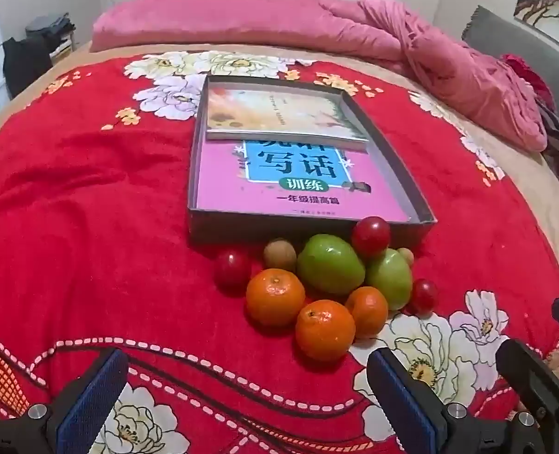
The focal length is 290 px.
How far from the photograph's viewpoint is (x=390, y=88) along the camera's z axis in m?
0.532

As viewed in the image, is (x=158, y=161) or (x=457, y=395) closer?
(x=457, y=395)

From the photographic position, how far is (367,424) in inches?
6.41

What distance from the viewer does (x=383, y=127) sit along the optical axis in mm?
413

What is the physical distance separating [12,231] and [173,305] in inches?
7.57

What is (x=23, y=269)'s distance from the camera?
0.553 ft

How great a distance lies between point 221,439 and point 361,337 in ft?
0.402

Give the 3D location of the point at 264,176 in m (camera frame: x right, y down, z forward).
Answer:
(-0.014, -0.051, 0.286)

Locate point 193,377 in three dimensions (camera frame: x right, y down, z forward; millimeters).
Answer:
(-54, 96, 158)

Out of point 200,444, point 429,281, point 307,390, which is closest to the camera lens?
point 200,444

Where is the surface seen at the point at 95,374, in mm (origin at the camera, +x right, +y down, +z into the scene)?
(-62, 48, 72)

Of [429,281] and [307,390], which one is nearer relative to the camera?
[307,390]

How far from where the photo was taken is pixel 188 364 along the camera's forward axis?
0.531 feet

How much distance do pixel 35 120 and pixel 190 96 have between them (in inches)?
9.87

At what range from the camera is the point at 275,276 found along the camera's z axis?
0.194 m

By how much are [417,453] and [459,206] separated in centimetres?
35.3

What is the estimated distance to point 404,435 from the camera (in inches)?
2.70

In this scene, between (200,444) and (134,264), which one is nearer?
(200,444)

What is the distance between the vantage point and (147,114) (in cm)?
32.9

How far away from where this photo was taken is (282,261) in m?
0.215

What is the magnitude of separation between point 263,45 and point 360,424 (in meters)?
0.815

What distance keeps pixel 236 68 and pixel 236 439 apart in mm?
552

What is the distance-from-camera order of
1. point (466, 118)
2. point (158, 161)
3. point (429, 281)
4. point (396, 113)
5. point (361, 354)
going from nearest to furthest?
point (361, 354) → point (429, 281) → point (158, 161) → point (396, 113) → point (466, 118)
